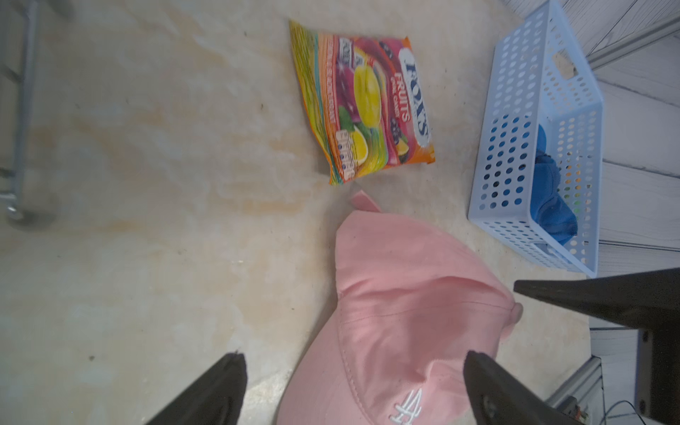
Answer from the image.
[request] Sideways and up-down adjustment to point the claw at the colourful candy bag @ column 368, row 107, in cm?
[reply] 2.0 centimetres right; 8.0 centimetres up
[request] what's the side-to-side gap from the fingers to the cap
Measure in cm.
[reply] 4.5 centimetres right
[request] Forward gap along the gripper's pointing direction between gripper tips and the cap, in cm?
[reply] 7.7 centimetres
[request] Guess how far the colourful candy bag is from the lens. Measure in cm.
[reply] 22.1 centimetres
